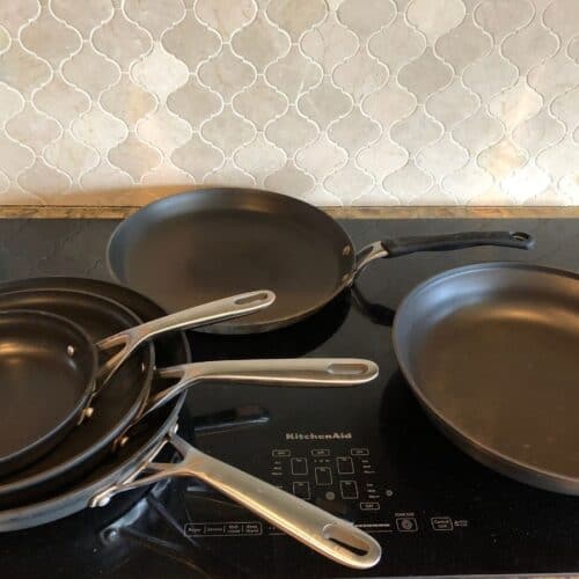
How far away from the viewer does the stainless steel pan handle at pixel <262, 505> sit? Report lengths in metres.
0.814 metres.
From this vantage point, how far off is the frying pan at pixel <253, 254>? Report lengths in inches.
46.3 inches.
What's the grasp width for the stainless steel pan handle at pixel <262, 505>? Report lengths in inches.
1.0 inches.
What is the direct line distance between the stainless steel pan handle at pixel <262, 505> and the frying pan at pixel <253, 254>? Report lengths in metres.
0.427 metres.
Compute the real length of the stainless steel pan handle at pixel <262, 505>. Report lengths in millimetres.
209 millimetres.
